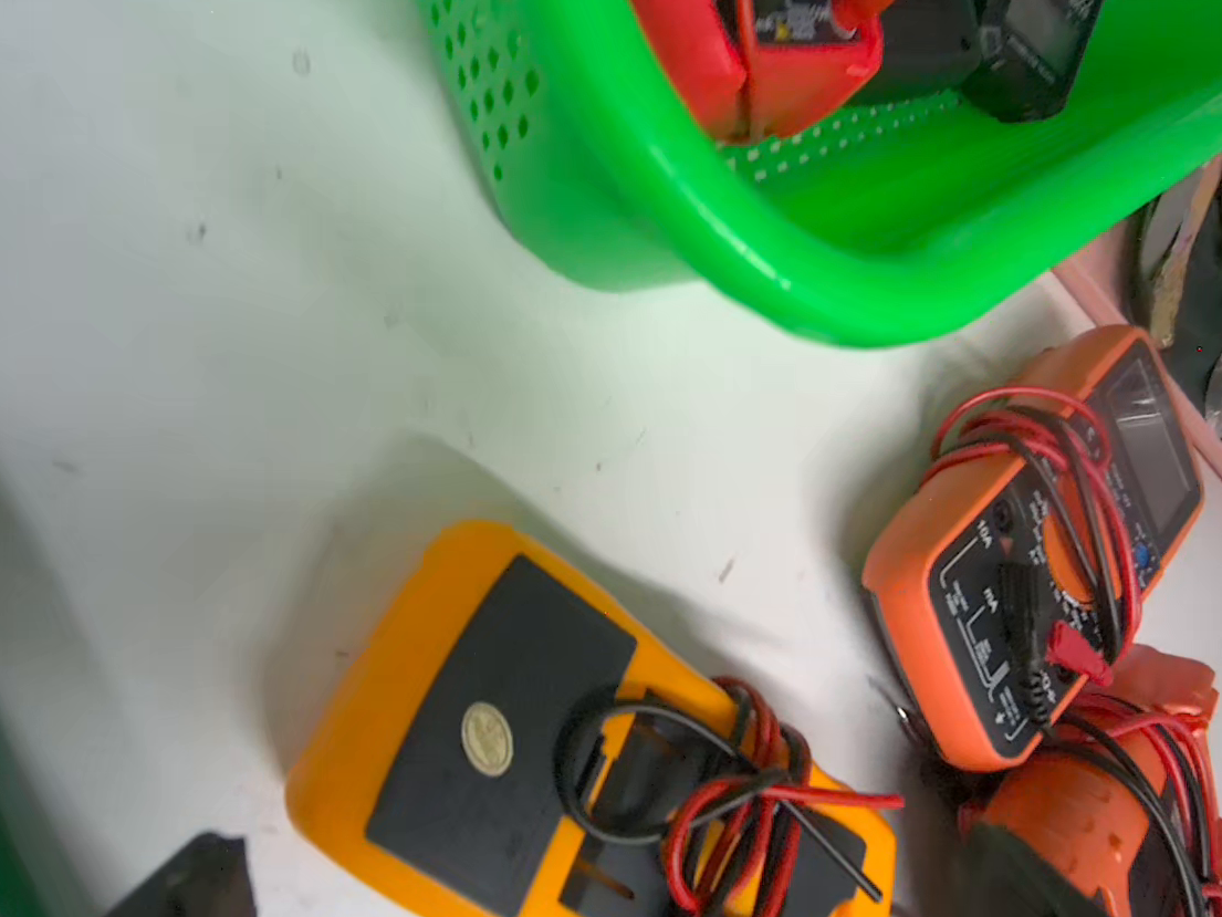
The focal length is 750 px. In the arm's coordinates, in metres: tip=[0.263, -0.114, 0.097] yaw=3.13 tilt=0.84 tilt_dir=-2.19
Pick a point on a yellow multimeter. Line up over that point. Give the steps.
Yellow multimeter: pixel (503, 654)
Going straight down, the gripper lands at: (457, 776)
Gap right in the image ≈ 0.009 m
Gap up in the image ≈ 0.020 m
Image right, in the arm's axes = (cos(yaw), sin(yaw)) = (cos(3.13), sin(3.13)) = (-1.000, 0.012)
Image up, in the arm's axes = (-sin(yaw), cos(yaw)) = (-0.012, -1.000)
Move = gap right * image right + gap up * image up = 0.009 * (-1.000, 0.012) + 0.020 * (-0.012, -1.000) = (-0.009, -0.020) m
Target = tip + move = (0.263, -0.114) + (-0.009, -0.020) = (0.254, -0.134) m
Length of the move = sqrt((-0.009)^2 + (-0.020)^2) = 0.022 m
Already lined up (within 0.02 m)? 0.022 >= 0.02, so no
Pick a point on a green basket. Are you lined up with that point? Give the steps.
Green basket: pixel (791, 235)
Going straight down, the gripper lands at: (457, 776)
Gap right in the image ≈ 0.027 m
Gap up in the image ≈ 0.082 m
Image right, in the arm's axes = (cos(yaw), sin(yaw)) = (cos(3.13), sin(3.13)) = (-1.000, 0.012)
Image up, in the arm's axes = (-sin(yaw), cos(yaw)) = (-0.012, -1.000)
Move = gap right * image right + gap up * image up = 0.027 * (-1.000, 0.012) + 0.082 * (-0.012, -1.000) = (-0.028, -0.082) m
Target = tip + move = (0.263, -0.114) + (-0.028, -0.082) = (0.235, -0.196) m
Length of the move = sqrt((-0.028)^2 + (-0.082)^2) = 0.087 m
Lined up (within 0.02 m)? 0.087 >= 0.02, so no
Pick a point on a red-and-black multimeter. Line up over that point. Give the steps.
Red-and-black multimeter: pixel (1012, 571)
Going straight down, the gripper lands at: (457, 776)
Gap right in the image ≈ 0.171 m
Gap up in the image ≈ 0.037 m
Image right, in the arm's axes = (cos(yaw), sin(yaw)) = (cos(3.13), sin(3.13)) = (-1.000, 0.012)
Image up, in the arm's axes = (-sin(yaw), cos(yaw)) = (-0.012, -1.000)
Move = gap right * image right + gap up * image up = 0.171 * (-1.000, 0.012) + 0.037 * (-0.012, -1.000) = (-0.171, -0.035) m
Target = tip + move = (0.263, -0.114) + (-0.171, -0.035) = (0.092, -0.149) m
Length of the move = sqrt((-0.171)^2 + (-0.035)^2) = 0.175 m
Already lined up (within 0.02 m)? 0.175 >= 0.02, so no
